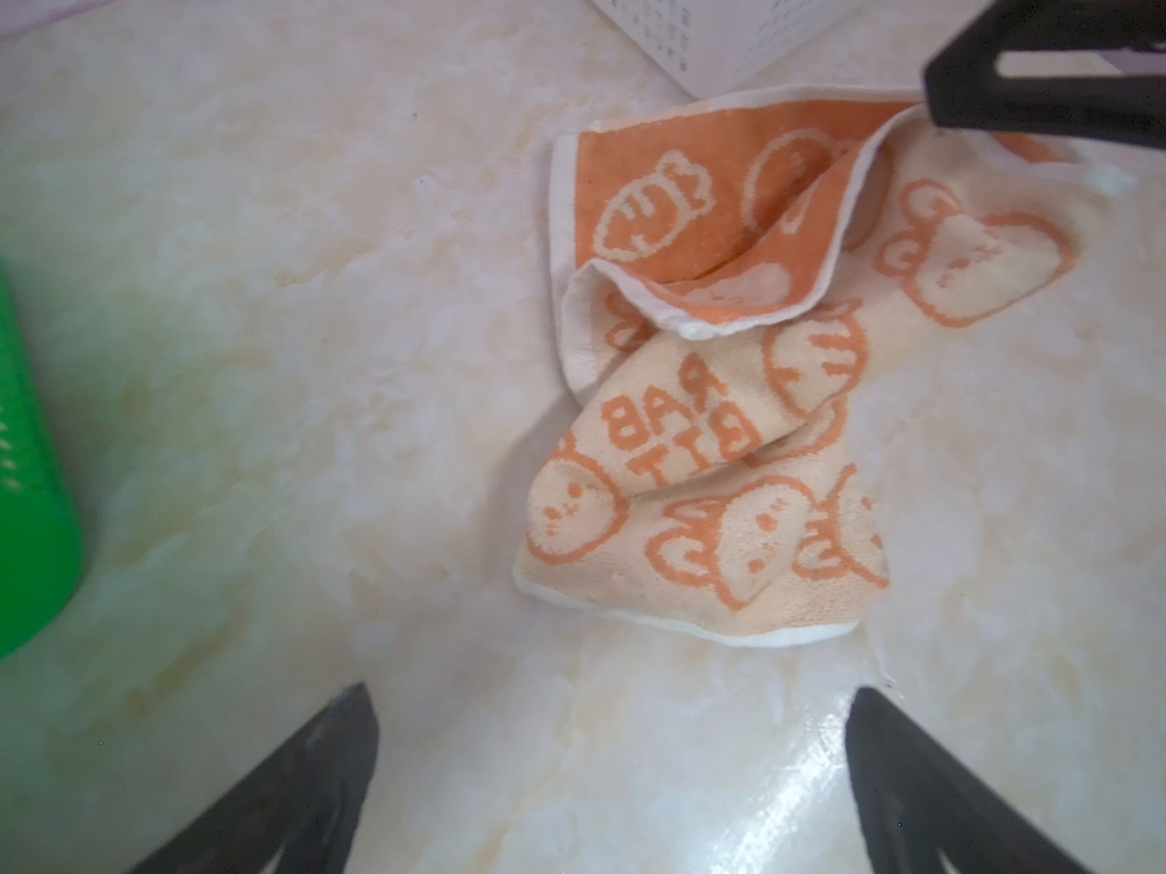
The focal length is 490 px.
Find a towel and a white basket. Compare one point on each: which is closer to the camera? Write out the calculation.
Towel: pixel (782, 234), depth ≈ 22.0 cm
White basket: pixel (709, 41), depth ≈ 26.6 cm
Compare the depths: 22.0 < 26.6
Answer: towel
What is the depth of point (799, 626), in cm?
19.5
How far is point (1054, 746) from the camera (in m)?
0.208
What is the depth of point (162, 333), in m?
0.230
